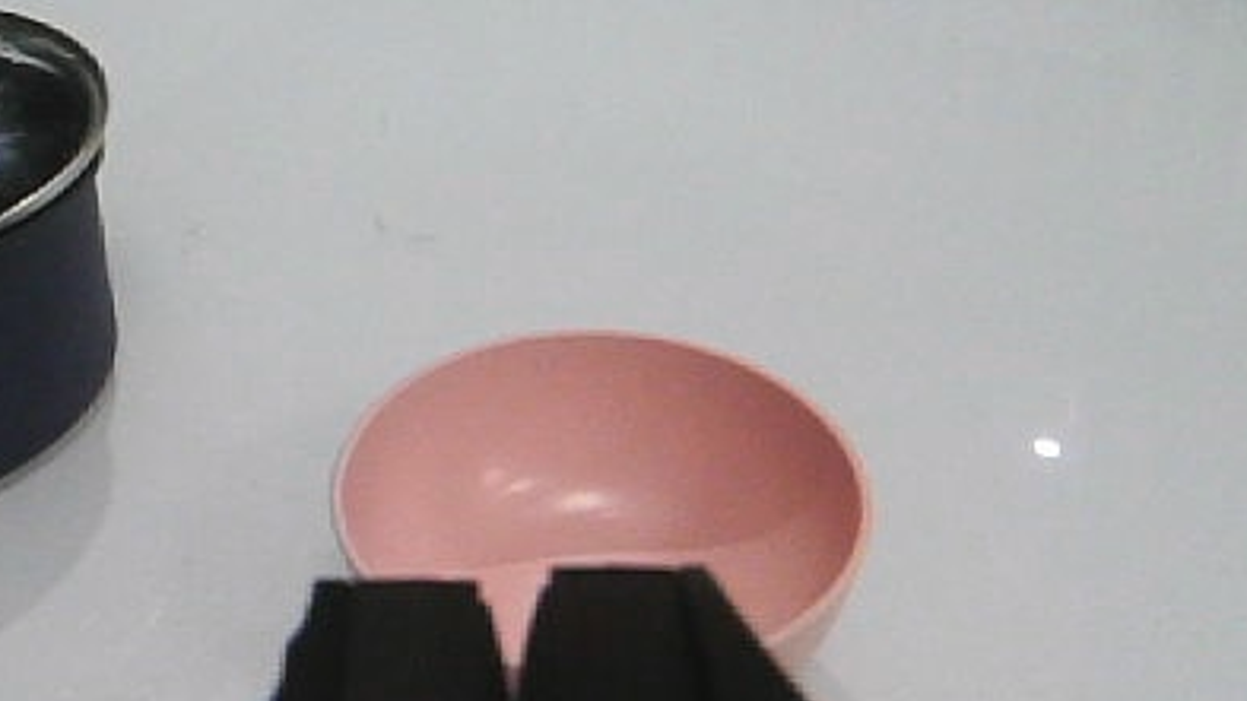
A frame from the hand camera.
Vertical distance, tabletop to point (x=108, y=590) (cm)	0
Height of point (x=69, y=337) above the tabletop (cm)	4
